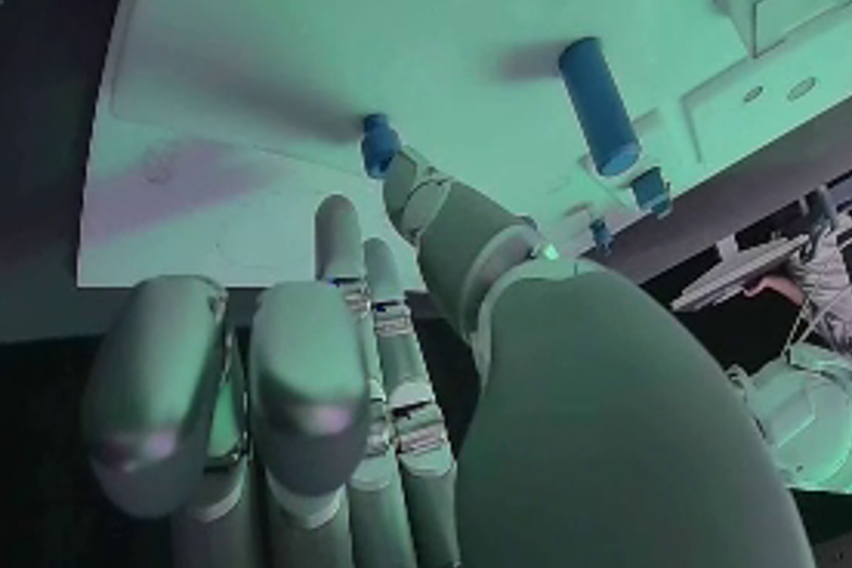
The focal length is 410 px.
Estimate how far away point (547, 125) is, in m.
0.189
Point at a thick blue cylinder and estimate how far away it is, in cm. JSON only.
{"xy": [606, 121], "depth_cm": 12.4}
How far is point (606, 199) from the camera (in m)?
0.294
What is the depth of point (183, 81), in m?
0.091
